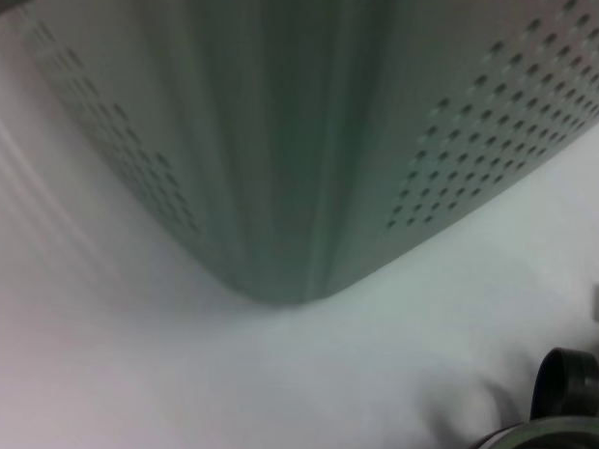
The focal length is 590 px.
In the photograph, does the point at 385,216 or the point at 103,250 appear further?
the point at 103,250

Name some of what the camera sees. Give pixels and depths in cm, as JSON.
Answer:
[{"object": "bin", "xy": [299, 187], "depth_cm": 13.1}]

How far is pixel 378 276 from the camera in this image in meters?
0.24

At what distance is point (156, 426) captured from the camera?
213 mm

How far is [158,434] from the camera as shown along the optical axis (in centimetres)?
21.2

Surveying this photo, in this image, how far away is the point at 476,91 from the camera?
5.28 inches

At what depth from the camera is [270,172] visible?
124mm

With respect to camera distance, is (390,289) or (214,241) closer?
(214,241)

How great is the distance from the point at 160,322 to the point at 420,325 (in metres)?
0.10

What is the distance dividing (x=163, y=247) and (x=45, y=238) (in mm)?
48

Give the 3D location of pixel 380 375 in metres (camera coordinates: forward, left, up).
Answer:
(0.221, -0.030, -0.057)

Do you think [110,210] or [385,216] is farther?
[110,210]

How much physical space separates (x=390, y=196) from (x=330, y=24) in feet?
0.27

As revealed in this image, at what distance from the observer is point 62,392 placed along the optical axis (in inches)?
8.54

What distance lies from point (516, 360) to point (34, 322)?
0.18 metres

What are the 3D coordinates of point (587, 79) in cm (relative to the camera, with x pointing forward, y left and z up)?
(18.3, -8.8, 4.4)

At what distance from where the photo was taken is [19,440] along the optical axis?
0.21 meters

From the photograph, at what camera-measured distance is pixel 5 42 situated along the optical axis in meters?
0.28
